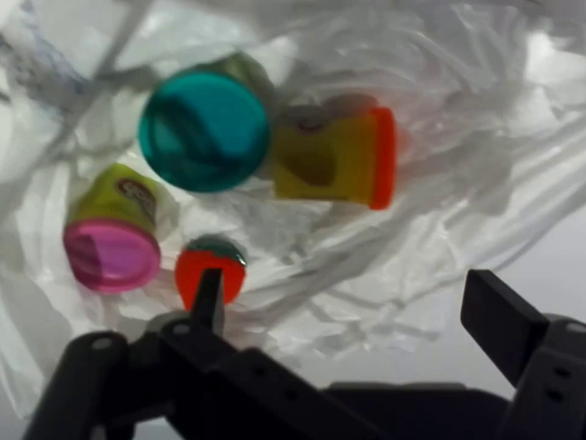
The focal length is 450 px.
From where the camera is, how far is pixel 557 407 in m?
0.08

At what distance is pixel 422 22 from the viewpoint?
20.9 cm

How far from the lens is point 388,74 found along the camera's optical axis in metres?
0.22

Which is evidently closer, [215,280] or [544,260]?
[215,280]

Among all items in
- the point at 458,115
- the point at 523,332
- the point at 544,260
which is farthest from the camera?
the point at 544,260

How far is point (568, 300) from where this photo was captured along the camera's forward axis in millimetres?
429

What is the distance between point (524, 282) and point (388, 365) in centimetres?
15.3

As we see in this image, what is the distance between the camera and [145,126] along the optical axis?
6.82 inches

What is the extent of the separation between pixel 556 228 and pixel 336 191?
0.22 meters

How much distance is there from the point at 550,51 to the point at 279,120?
0.13 metres

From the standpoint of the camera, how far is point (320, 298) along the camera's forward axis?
0.31m

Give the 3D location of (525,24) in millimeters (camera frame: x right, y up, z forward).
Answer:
(106, 90, 215)

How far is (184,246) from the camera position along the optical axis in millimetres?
271

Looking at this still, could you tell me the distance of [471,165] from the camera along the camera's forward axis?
0.27 m

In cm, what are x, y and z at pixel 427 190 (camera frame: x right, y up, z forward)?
(8.0, 1.8, 27.5)

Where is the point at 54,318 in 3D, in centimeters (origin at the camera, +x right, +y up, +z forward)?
(-11.9, -4.9, 21.6)

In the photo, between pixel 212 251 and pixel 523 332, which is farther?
pixel 212 251

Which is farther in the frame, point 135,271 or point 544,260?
point 544,260

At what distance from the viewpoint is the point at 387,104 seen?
0.23m

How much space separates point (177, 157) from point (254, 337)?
0.17 metres

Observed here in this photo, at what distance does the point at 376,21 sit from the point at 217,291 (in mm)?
145

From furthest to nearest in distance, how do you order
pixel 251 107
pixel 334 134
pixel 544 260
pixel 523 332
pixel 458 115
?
pixel 544 260 → pixel 458 115 → pixel 334 134 → pixel 251 107 → pixel 523 332

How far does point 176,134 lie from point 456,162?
0.17 meters
